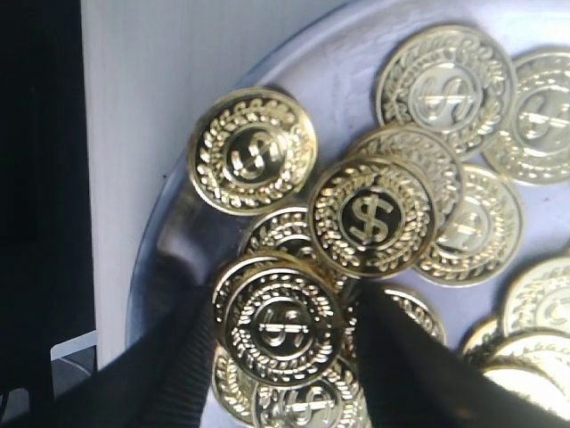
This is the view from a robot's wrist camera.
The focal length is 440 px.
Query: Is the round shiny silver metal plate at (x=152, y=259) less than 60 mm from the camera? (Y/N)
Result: N
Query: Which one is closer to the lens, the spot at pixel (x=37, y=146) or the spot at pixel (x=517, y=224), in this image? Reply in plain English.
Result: The spot at pixel (x=517, y=224), I think.
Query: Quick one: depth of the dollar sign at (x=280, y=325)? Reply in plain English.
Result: 124 mm from the camera.
